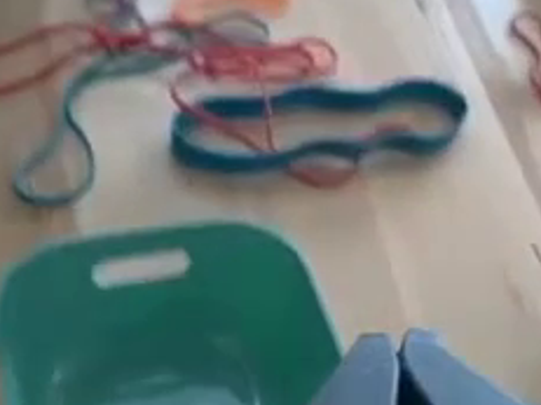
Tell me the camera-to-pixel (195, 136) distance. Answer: 37.6 centimeters
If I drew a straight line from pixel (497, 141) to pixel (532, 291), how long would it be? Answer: 9.8 centimeters
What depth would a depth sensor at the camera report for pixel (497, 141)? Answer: 40.5 centimeters
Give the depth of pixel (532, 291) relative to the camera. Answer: 34.1 centimeters
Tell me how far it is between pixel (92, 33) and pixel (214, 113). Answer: 8.6 centimeters
